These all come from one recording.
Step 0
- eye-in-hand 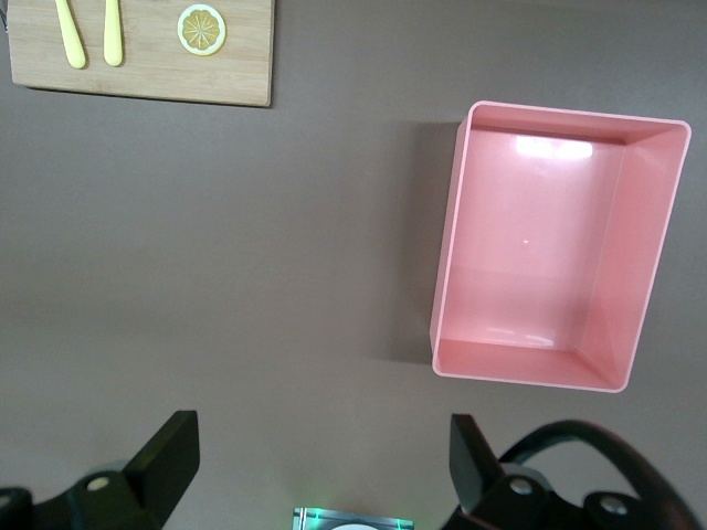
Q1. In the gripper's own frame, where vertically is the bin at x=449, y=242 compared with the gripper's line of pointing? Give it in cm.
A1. 4.8 up

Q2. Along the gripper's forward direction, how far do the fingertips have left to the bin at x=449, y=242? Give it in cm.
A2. 35.0

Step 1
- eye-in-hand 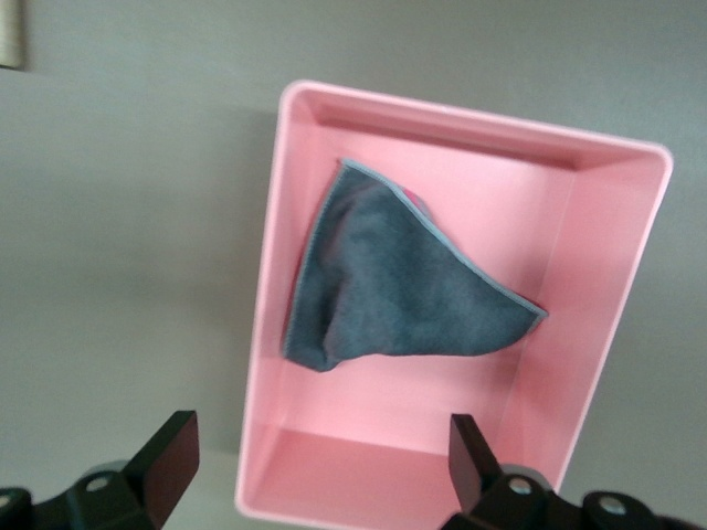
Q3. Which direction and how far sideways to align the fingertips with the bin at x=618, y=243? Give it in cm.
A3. 19.7 right

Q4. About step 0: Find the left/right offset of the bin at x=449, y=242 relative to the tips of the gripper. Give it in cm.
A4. 12.4 right

